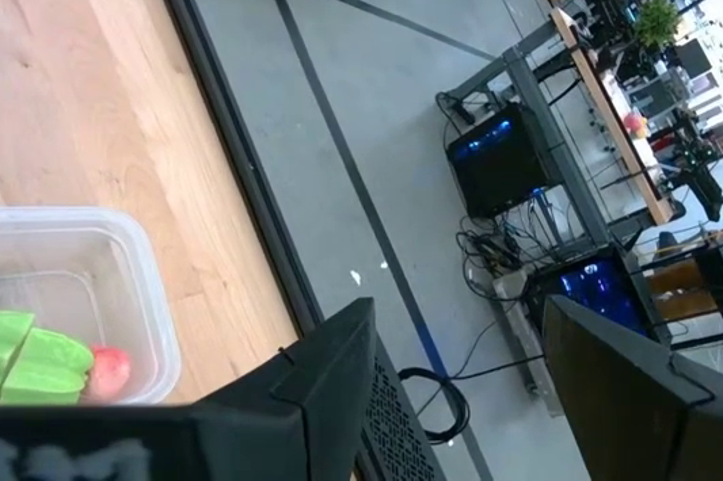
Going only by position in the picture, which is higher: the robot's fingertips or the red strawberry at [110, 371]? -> the robot's fingertips
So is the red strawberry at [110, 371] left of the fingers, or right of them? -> left
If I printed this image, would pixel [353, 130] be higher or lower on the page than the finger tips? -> higher
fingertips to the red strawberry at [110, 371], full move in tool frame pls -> 7.4 in left, 4.1 in down and 4.4 in forward
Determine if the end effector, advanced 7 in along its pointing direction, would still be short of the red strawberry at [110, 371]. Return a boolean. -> false
